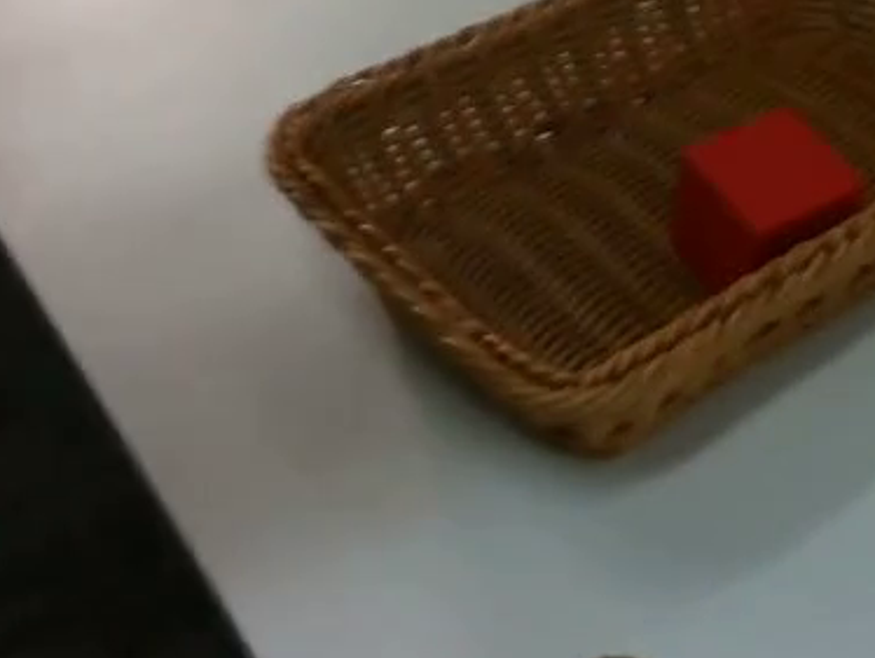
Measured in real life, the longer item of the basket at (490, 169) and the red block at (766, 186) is the basket.
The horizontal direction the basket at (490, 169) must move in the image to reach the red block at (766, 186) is right.
